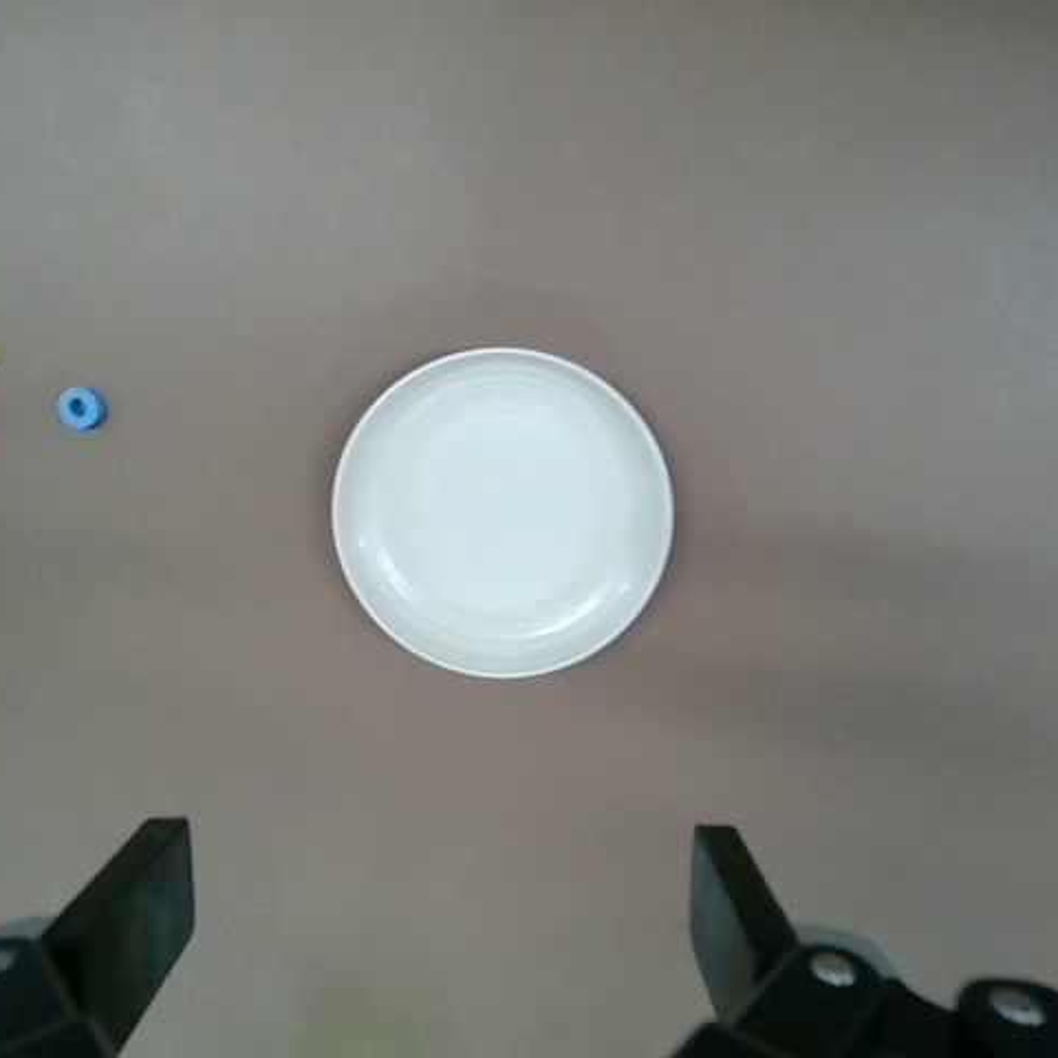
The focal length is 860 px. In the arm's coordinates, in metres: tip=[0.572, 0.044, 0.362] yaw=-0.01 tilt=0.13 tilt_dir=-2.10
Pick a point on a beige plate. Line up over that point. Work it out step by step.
Beige plate: pixel (503, 510)
Going straight down, the gripper lands at: (519, 498)
Offset right in the image ≈ -0.009 m
Offset up in the image ≈ -0.007 m
Image right, in the arm's axes = (cos(yaw), sin(yaw)) = (cos(-0.01), sin(-0.01)) = (1.000, -0.010)
Image up, in the arm's axes = (-sin(yaw), cos(yaw)) = (0.010, 1.000)
Move = offset right × image right + offset up × image up = -0.009 × (1.000, -0.010) + (-0.007) × (0.010, 1.000) = (-0.009, -0.007) m
New position = tip + move = (0.572, 0.044) + (-0.009, -0.007) = (0.563, 0.037) m
Length of the move = √((-0.009)² + (-0.007)²) = 0.011 m
Lined up already (within 0.02 m)? 0.011 < 0.02, so yes
